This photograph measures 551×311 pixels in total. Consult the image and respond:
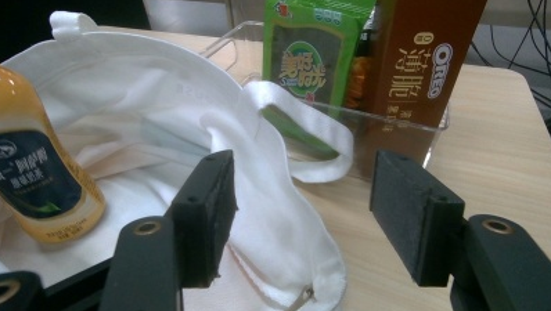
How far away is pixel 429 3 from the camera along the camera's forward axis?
0.583ft

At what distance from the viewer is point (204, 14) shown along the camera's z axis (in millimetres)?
2359

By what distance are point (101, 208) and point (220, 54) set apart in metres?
0.225

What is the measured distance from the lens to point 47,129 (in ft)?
0.704

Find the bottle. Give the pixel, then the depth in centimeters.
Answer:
(32,180), 21.3 centimeters

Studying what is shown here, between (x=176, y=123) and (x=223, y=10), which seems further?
(x=223, y=10)

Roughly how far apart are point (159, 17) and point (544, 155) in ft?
8.662

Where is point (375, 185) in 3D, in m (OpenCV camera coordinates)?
(0.032, 0.010, 0.097)

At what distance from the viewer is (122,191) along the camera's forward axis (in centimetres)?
29.1

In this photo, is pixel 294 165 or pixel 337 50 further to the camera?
pixel 294 165

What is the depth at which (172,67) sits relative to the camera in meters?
0.257

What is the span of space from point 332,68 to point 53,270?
0.279 metres

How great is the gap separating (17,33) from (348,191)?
1450mm

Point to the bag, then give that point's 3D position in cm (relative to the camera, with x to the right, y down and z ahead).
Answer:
(143,76), at (-12.3, -7.4, 28.0)

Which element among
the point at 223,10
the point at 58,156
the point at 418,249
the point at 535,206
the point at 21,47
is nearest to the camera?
the point at 418,249

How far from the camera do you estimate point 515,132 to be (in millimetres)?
327

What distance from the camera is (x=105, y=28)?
2.060 ft

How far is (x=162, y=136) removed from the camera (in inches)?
12.45

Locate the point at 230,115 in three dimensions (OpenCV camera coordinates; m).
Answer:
(-0.033, -0.030, 0.223)
